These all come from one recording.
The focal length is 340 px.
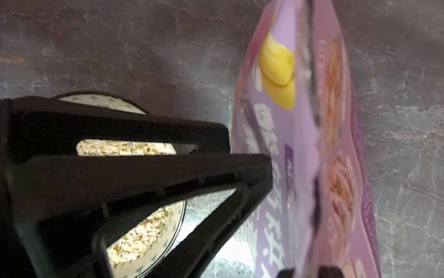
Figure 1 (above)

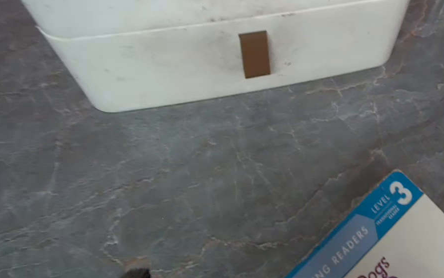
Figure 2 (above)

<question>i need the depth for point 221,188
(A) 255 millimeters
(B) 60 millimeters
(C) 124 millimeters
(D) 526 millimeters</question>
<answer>(A) 255 millimeters</answer>
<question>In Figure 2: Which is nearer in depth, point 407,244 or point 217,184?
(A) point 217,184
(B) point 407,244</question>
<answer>(B) point 407,244</answer>
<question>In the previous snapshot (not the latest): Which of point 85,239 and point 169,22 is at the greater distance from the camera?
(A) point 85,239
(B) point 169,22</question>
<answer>(B) point 169,22</answer>
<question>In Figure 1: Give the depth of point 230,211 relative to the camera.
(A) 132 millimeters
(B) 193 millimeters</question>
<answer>(A) 132 millimeters</answer>
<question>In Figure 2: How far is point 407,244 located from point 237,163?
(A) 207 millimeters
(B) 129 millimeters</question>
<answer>(B) 129 millimeters</answer>
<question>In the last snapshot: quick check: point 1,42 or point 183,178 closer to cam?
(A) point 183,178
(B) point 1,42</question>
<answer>(A) point 183,178</answer>
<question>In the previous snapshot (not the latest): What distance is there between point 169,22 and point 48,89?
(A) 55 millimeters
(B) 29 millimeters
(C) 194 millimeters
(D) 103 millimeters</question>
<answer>(D) 103 millimeters</answer>
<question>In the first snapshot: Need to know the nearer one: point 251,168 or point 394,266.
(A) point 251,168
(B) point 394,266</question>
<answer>(A) point 251,168</answer>
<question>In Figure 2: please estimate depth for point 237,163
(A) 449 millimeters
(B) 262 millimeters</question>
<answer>(B) 262 millimeters</answer>
